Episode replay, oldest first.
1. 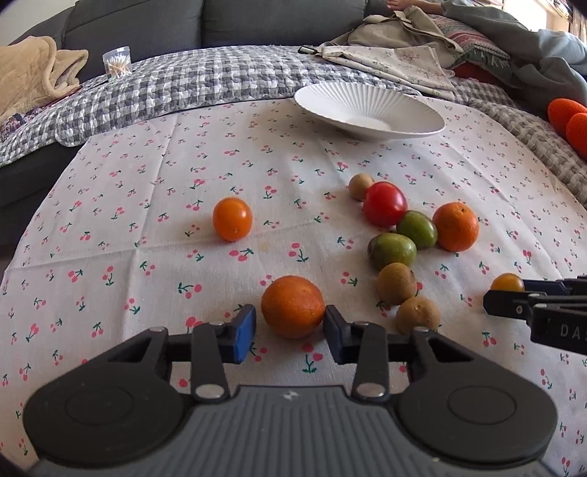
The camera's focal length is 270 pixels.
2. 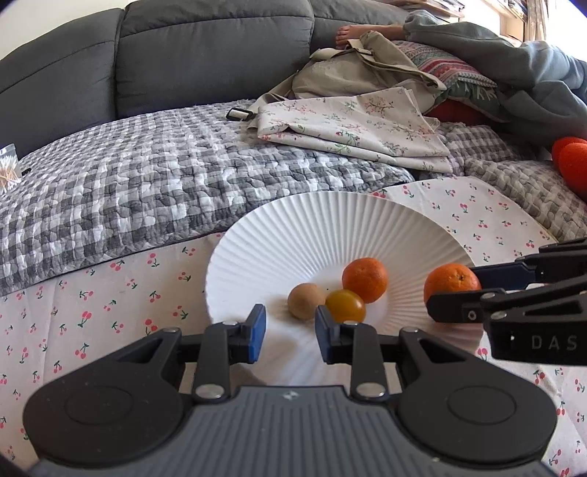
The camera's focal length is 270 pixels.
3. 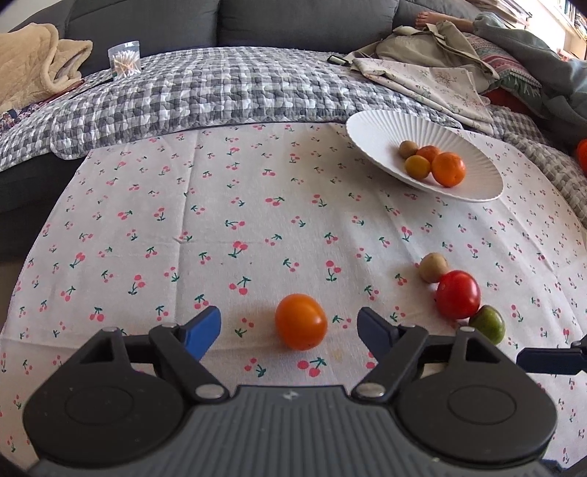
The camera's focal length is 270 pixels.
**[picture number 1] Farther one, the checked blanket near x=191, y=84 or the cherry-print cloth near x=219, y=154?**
the checked blanket

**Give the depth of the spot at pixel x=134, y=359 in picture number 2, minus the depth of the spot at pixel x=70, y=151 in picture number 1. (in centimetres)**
-30.3 centimetres

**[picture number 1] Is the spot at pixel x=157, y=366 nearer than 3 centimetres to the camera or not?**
no

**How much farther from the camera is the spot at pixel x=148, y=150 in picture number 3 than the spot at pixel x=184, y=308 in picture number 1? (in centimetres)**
14.9 centimetres

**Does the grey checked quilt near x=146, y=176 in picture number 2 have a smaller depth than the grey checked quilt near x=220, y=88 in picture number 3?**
yes

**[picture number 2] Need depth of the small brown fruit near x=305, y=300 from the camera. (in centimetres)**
18.5 centimetres

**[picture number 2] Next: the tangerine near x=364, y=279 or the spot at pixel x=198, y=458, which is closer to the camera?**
the spot at pixel x=198, y=458

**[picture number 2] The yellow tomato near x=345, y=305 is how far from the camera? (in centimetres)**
18.3 centimetres

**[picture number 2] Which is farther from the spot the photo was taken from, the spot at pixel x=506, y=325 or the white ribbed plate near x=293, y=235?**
the white ribbed plate near x=293, y=235

